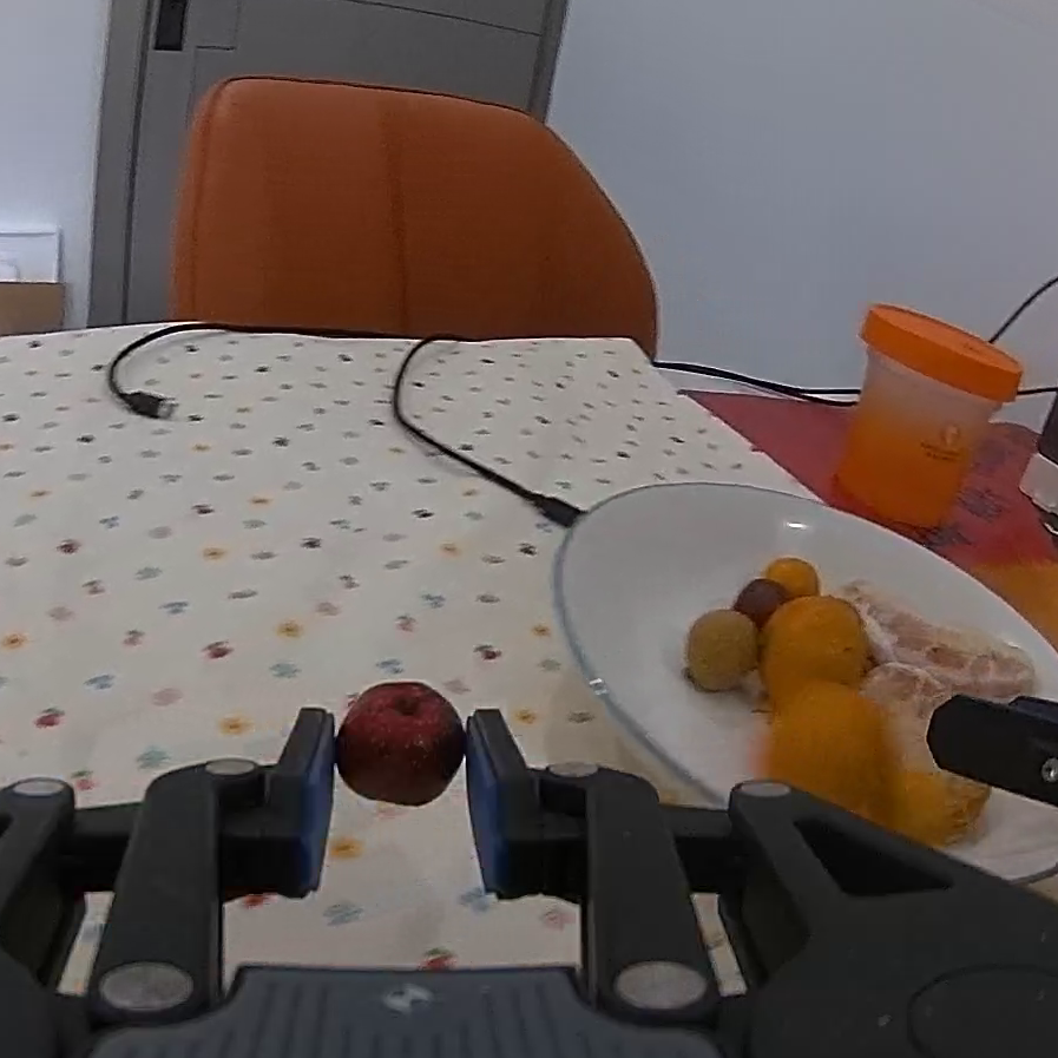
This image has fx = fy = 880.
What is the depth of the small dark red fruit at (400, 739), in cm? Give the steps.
Real span ≈ 2.2 cm
Opposite edges: (400, 681), (400, 806)
Span in pixels = 806 - 681 = 125 px
Depth = focal length × real span / span in pixels = 880 × 2.2 / 125 = 15.5 cm
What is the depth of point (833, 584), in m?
0.33
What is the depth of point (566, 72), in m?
1.63
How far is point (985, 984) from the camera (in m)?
0.05
